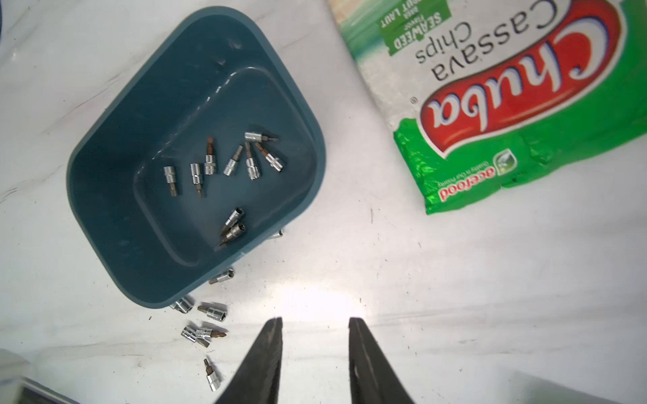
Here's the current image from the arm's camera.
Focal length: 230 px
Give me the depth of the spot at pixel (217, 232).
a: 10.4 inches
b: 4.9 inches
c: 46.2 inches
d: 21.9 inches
a: 10.4 inches
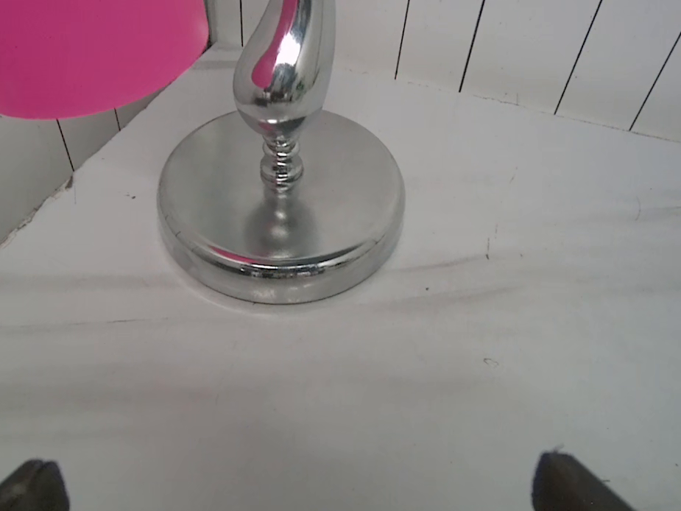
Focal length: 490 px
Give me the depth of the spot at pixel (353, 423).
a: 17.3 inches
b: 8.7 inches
b: 8.7 inches
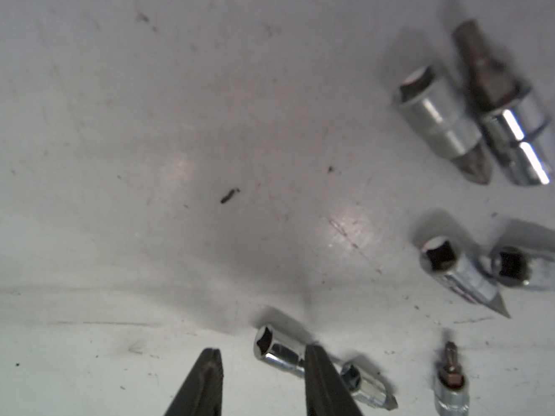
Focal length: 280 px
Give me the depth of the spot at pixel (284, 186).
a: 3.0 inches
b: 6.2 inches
a: 3.0 inches
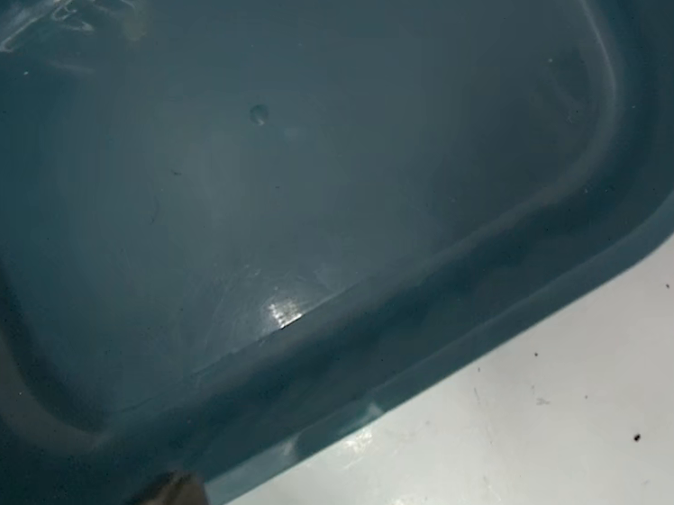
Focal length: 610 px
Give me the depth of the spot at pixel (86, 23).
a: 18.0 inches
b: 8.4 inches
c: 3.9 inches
b: 8.4 inches
